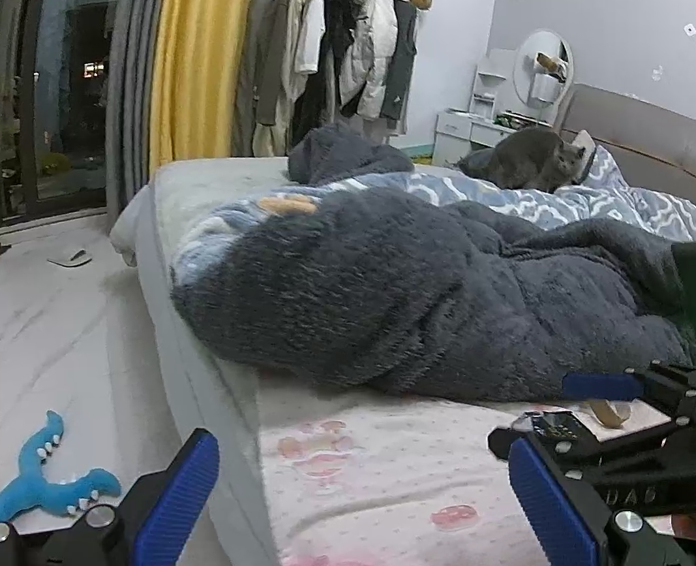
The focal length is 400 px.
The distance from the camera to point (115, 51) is 129.2 centimeters.
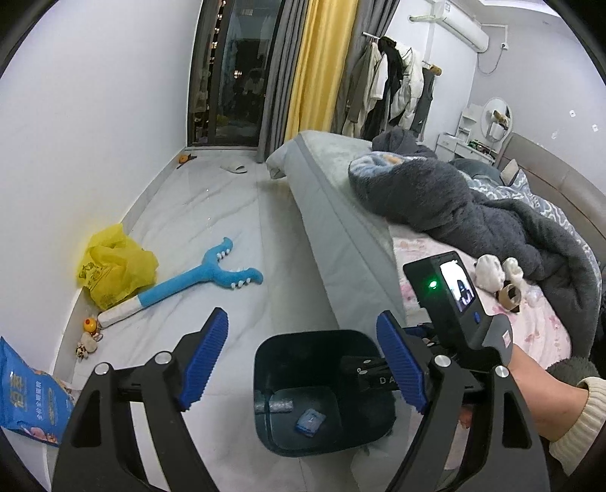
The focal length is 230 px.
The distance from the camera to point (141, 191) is 107.4 centimeters.
